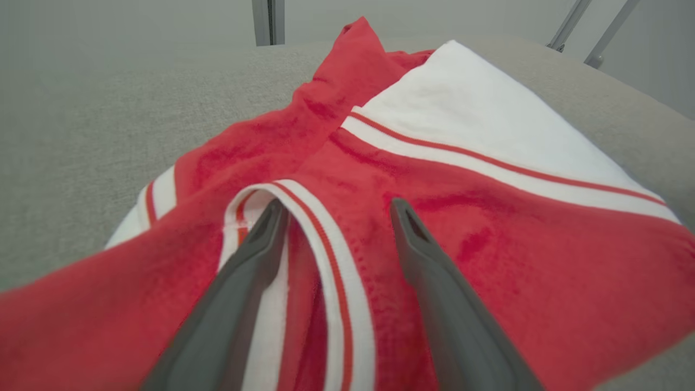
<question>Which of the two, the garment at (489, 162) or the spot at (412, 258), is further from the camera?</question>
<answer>the garment at (489, 162)</answer>
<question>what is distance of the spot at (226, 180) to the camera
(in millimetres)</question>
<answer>107 mm</answer>
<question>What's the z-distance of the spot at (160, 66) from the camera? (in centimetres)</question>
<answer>21.8 cm</answer>
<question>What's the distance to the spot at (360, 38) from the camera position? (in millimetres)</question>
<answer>190 mm</answer>
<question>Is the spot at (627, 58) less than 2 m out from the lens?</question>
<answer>yes</answer>
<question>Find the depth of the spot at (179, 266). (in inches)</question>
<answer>3.5 in</answer>
